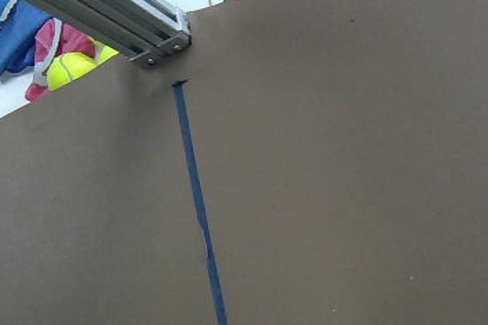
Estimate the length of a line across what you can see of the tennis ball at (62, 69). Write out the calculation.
Physical span ≈ 5.5 cm
Edge pixels: (47, 78), (87, 56)
Span in pixels = √((87 − 47)² + (78 − 56)²) = 46 px
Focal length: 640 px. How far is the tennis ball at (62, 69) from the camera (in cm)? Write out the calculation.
Distance = focal length × physical span / span in pixels = 640 × 5.5 / 46 = 76.5 cm
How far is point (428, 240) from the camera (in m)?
0.499
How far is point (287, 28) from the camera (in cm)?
58.7
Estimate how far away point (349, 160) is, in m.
0.540
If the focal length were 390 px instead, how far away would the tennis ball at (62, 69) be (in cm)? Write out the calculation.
Distance = focal length × physical span / span in pixels = 390 × 5.5 / 46 = 46.6 cm
